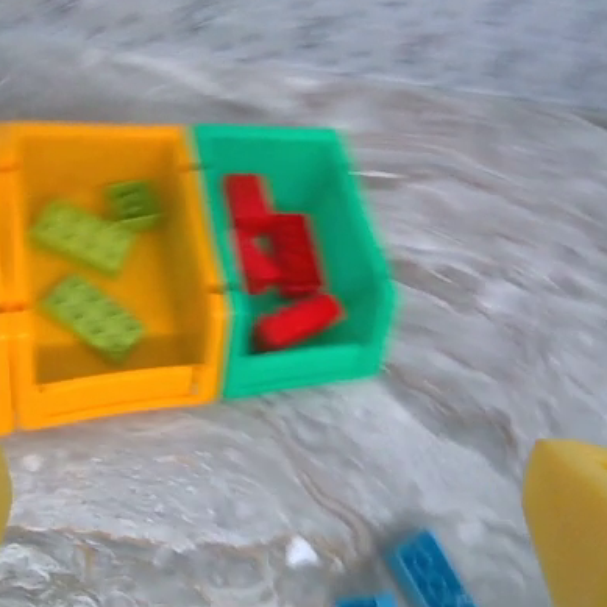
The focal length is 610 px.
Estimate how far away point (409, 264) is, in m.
0.53
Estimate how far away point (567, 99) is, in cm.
73.7
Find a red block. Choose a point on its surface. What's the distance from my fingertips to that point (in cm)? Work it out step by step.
Where the fingertips would meet: pixel (264, 476), depth ~ 9.3 cm
Red block: pixel (298, 322), depth ~ 43.0 cm
Ahead = object depth - fingertip depth = 43.0 - 9.3 = 33.7 cm
Right of the fingertips ~ 2.9 cm
Down from the fingertips ~ 1.8 cm
Total distance = sqrt(ahead**2 + right**2 + down**2) = sqrt(33.7**2 + 2.9**2 + 1.8**2) = 33.9 cm
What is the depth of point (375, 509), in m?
0.42
